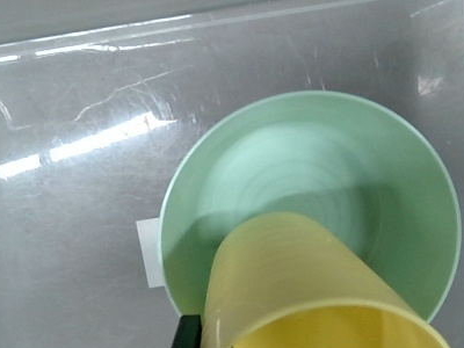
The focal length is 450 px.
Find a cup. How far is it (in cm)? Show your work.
Location: (297, 306)
Opposite edges: (202, 338), (428, 324)
Size in pixels = √((428 - 202)² + (338 - 324)²) = 226 px
Real size ≈ 6.5 cm
Depth = focal length · real size / size in pixels = 450 · 6.5 / 226 = 12.9 cm
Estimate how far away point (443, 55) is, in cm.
20.7
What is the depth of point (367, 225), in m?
0.218
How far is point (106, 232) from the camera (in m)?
0.220
